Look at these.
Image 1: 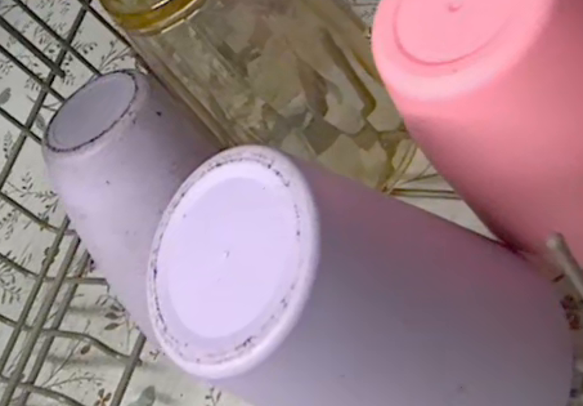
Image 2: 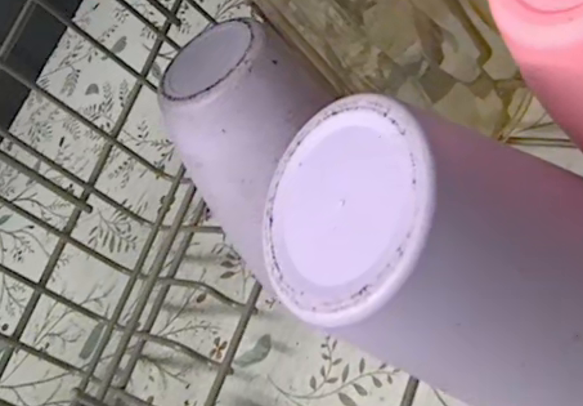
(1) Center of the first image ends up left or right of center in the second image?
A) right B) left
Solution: A
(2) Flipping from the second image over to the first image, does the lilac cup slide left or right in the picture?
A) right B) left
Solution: B
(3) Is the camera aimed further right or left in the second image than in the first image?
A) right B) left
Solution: B
